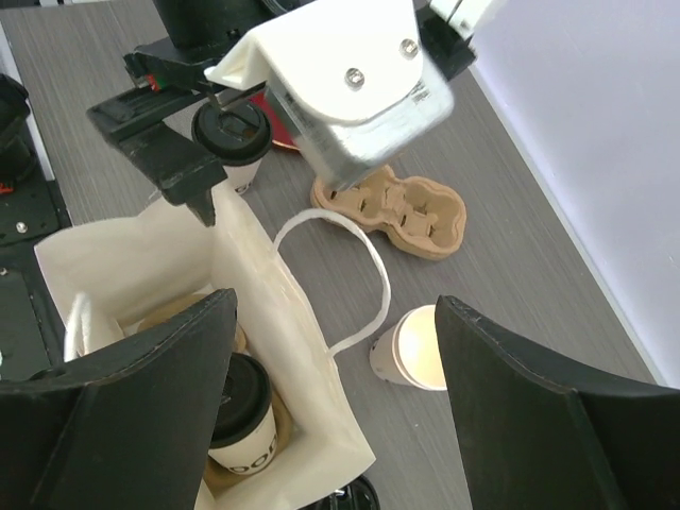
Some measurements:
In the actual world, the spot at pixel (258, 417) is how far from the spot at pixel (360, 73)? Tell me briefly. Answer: roughly 319 mm
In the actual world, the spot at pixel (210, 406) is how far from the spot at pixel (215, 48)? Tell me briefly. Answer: roughly 129 mm
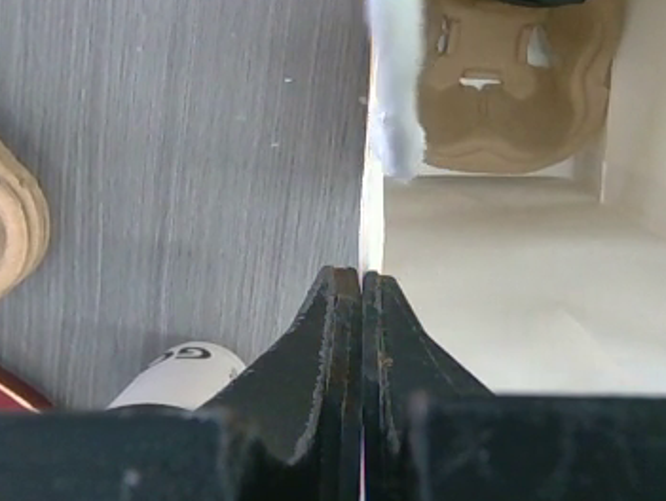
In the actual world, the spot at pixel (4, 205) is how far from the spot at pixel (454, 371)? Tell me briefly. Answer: roughly 298 mm
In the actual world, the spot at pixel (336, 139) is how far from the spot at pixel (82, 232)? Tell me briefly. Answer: roughly 147 mm
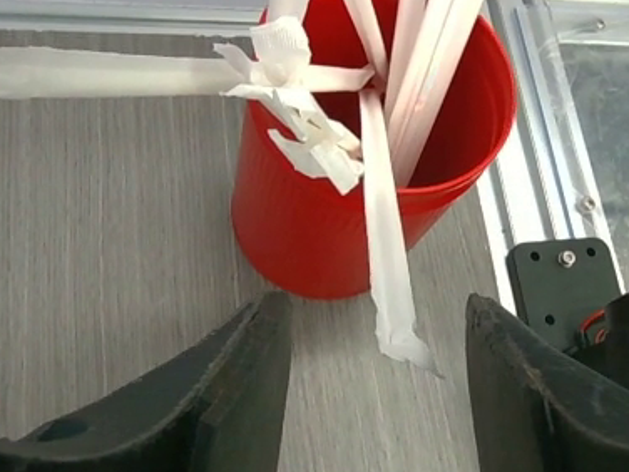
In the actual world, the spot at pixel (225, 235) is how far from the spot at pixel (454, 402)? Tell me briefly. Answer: roughly 159 mm
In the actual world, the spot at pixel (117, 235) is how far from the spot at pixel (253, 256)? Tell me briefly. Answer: roughly 74 mm
